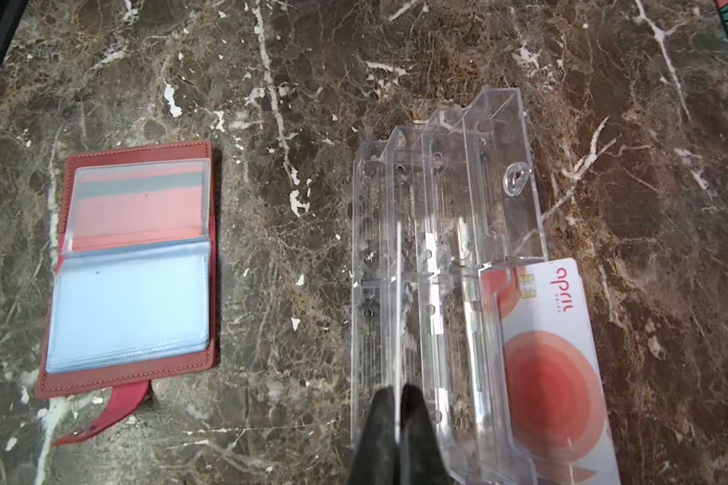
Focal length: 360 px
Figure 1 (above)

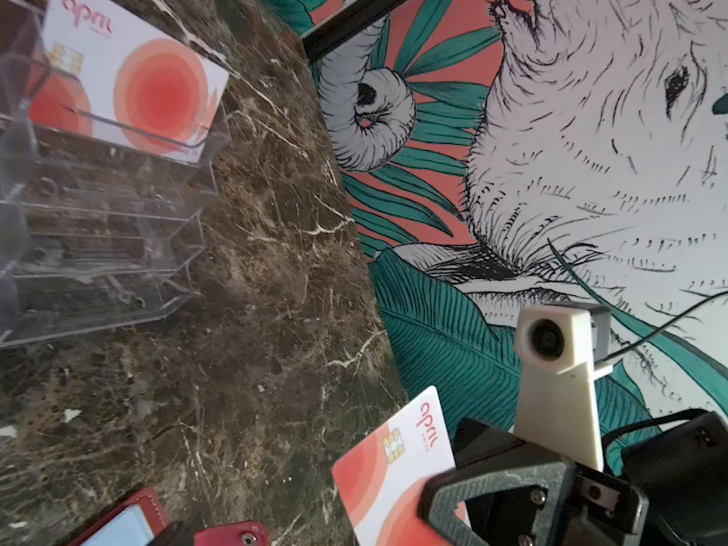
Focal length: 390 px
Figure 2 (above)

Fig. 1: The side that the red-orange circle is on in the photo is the right.
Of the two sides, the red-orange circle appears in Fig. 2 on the left.
